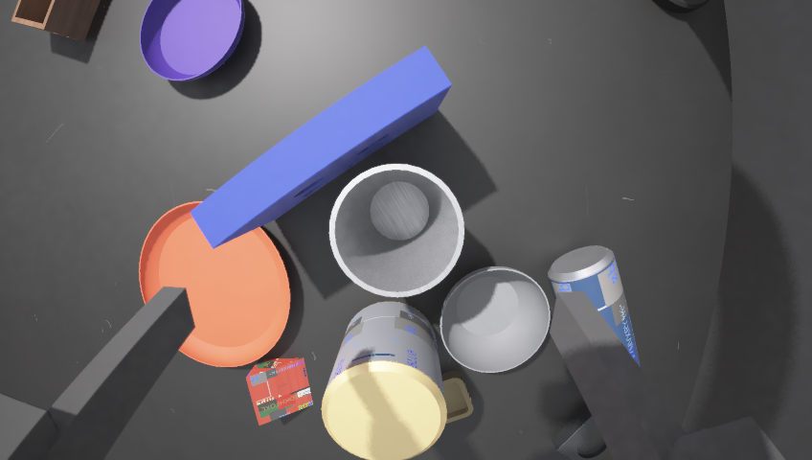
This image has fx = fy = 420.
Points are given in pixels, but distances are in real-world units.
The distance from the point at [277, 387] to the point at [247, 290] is 8 cm.
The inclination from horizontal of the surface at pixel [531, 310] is 61°.
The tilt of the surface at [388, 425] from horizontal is 0°.
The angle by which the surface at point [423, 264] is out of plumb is 6°.
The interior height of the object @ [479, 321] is 3 cm.
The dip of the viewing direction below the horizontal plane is 81°.
